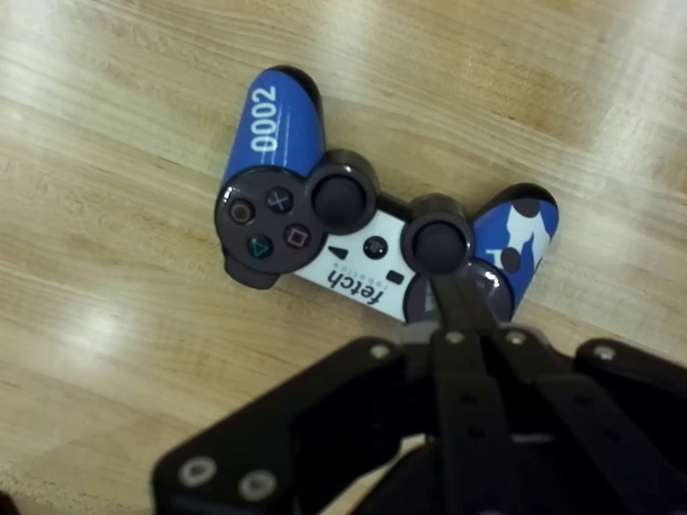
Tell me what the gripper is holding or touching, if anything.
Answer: The gripper's tip overlaps the game controller in view, but it isn't clear whether it is touching it.
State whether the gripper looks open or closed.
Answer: The gripper looks closed, with its dark fingers brought together toward the tip.
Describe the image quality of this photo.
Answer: The photo is a little soft and low in resolution, with the gripper in the foreground out of focus.
Is the distance from the camera to the controller located at (361, 262) smaller than the distance from the camera to the spot at (263, 410)?
Answer: nope
How far does the camera sit from the spot at (663, 230)? [cm]
Answer: 26.3
